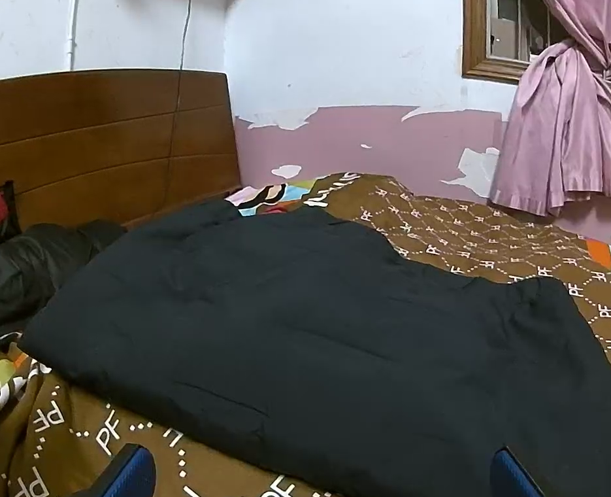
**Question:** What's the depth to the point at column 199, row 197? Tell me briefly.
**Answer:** Roughly 135 centimeters.

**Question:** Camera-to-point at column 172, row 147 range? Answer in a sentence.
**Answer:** The camera is 121 centimeters from the point at column 172, row 147.

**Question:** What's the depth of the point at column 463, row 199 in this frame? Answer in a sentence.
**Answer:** The depth is 125 centimeters.

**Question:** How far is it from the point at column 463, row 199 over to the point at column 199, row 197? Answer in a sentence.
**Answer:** They're about 88 centimeters apart.

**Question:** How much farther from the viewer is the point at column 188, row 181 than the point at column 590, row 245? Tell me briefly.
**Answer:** Close to 43 centimeters.

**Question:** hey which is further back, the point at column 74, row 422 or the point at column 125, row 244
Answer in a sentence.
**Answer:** That's the point at column 125, row 244.

